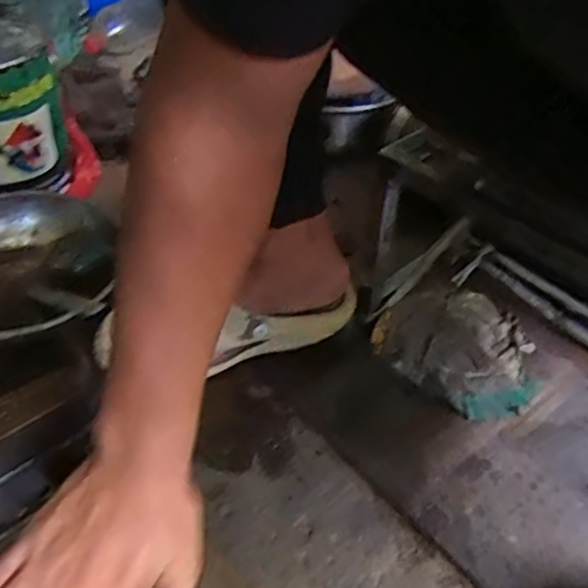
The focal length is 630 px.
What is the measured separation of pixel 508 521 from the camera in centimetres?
55.7

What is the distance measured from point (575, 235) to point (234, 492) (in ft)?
1.169

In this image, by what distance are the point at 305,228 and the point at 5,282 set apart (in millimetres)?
394

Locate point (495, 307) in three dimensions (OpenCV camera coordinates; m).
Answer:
(0.236, 0.016, 0.749)

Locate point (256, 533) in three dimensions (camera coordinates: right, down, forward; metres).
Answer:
(-0.032, 0.205, 0.546)

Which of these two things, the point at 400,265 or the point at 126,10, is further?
the point at 126,10

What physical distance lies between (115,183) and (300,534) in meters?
0.661

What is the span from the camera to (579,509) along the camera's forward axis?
22.55 inches

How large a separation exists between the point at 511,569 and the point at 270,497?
209 mm

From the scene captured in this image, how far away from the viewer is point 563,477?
0.597 m

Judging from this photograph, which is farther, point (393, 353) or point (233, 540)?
point (393, 353)

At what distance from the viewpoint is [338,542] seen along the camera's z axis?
542mm

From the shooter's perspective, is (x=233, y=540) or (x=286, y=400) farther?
(x=286, y=400)

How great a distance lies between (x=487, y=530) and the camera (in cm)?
54.6

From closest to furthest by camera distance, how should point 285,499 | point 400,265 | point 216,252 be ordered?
point 216,252
point 285,499
point 400,265

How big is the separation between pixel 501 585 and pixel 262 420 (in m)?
0.251

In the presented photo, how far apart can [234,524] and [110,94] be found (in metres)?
0.760

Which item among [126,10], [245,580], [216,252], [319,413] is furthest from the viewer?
[126,10]

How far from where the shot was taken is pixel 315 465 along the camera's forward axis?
59.6cm

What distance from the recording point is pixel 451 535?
1.763ft

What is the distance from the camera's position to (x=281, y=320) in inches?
24.75

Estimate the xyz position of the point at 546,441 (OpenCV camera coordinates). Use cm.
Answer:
(24.7, 14.4, 62.6)

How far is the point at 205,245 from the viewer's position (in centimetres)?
33.9
